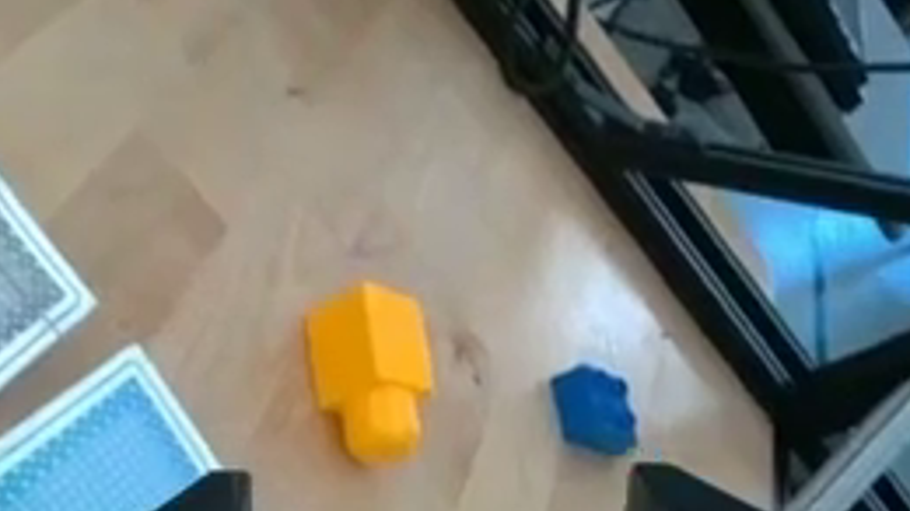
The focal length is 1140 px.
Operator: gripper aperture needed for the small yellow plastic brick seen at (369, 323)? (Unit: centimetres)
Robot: 4.0 centimetres
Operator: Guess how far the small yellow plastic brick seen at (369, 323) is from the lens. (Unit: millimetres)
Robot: 392 millimetres
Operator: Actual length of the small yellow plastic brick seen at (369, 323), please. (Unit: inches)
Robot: 2.4 inches
